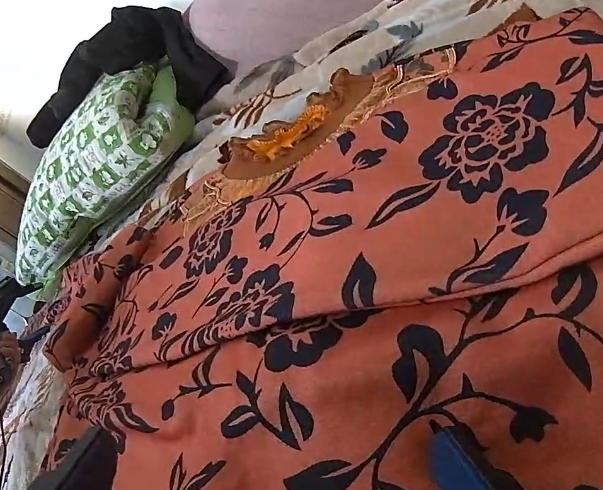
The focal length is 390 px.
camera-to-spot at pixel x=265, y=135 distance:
13.6 inches
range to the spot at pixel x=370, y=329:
5.4 inches
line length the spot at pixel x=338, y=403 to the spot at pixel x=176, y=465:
3.8 inches
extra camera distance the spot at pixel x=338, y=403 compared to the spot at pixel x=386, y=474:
1.0 inches
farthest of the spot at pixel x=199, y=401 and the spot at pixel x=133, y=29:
The spot at pixel x=133, y=29
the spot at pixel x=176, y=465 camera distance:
6.3 inches
